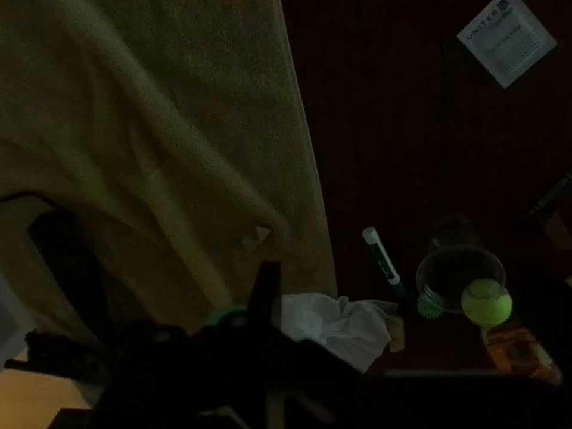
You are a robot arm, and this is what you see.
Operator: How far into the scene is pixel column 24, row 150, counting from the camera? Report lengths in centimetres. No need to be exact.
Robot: Approx. 66 centimetres
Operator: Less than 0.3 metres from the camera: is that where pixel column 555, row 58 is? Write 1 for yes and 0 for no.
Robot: 0
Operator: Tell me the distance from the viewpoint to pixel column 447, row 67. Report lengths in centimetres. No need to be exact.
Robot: Approx. 47 centimetres
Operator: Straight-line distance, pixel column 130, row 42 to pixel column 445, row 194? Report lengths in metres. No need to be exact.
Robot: Approx. 0.43 metres
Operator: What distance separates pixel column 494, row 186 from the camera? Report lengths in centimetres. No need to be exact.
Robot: Approx. 52 centimetres
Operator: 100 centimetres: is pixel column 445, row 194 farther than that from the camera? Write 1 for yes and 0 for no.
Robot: 0
